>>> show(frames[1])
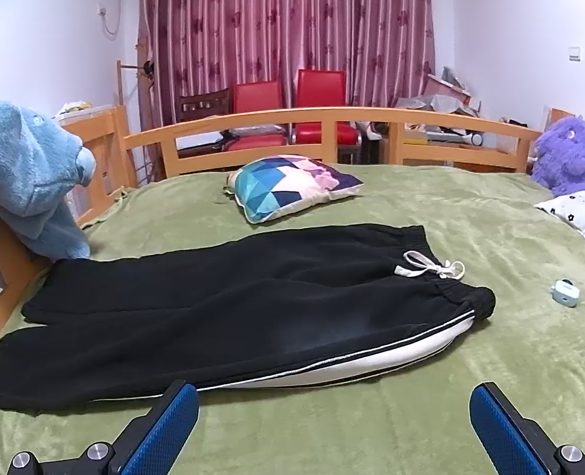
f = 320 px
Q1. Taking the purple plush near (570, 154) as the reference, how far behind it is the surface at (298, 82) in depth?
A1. 128 cm.

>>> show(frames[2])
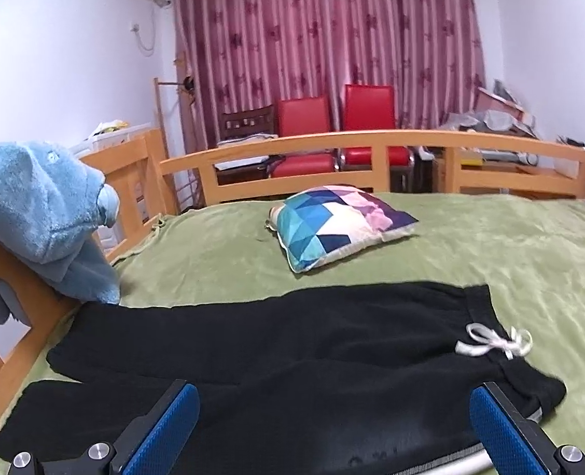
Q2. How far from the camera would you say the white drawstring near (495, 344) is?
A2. 40 cm.

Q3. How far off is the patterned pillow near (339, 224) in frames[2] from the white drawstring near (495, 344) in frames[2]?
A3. 46 cm.

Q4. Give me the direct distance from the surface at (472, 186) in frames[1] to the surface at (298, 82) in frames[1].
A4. 160 cm.

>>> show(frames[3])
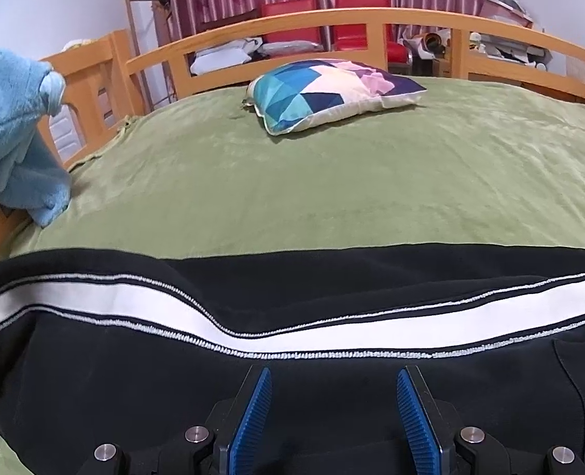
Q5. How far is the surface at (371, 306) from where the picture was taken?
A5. 22 cm.

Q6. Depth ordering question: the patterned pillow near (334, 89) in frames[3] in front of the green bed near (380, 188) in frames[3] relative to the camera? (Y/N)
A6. N.

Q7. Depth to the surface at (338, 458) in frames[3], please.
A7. 12 cm.

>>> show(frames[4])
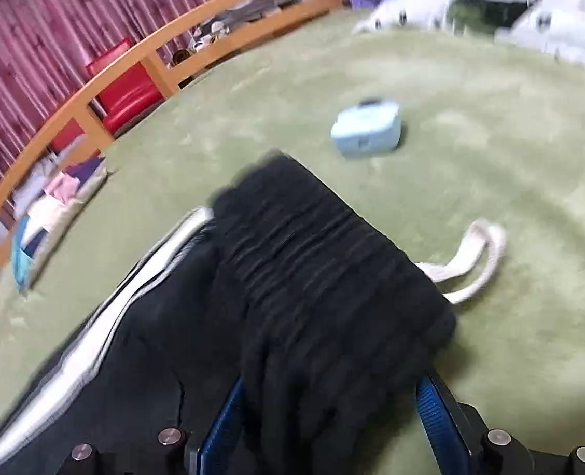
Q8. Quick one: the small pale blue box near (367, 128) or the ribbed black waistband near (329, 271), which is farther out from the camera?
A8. The small pale blue box.

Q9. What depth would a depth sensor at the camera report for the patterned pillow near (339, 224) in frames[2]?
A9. 77 cm.

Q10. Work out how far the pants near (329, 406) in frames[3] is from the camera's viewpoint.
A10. 15 cm.

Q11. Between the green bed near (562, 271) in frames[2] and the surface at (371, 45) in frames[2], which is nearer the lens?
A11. The green bed near (562, 271) in frames[2].

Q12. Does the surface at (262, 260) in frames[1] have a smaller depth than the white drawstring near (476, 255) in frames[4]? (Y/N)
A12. N.

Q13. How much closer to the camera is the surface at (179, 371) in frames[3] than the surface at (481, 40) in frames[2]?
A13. 171 cm.

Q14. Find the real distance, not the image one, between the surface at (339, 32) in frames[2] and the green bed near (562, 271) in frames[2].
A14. 221 cm.

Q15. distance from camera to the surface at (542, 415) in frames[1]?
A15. 26 cm.

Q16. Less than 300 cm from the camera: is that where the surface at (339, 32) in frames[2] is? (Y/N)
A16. Y.

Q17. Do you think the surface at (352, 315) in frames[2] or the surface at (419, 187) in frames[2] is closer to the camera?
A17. The surface at (352, 315) in frames[2].

